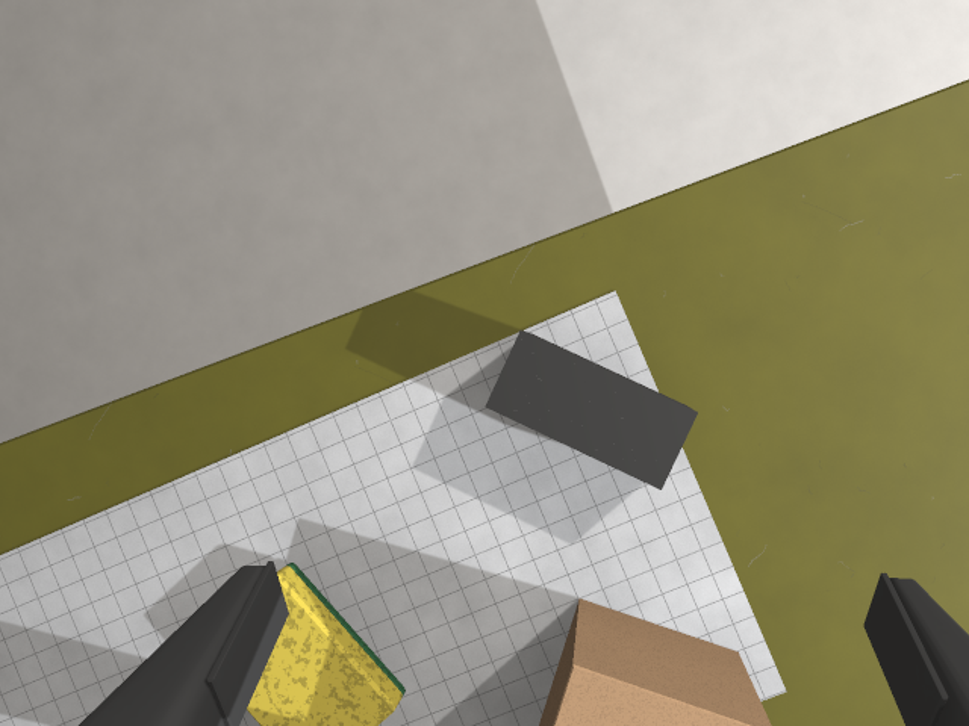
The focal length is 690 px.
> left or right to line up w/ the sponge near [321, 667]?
Pretty sure it's left.
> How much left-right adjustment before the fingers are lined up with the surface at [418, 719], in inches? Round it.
Probably 4 inches to the left.
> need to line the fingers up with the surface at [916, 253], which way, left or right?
Right, no doubt.
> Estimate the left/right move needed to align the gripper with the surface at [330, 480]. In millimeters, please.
Close to 157 millimeters to the left.
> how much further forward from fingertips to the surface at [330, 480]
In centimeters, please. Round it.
27 centimeters ahead.
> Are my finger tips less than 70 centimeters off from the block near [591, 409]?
Yes.
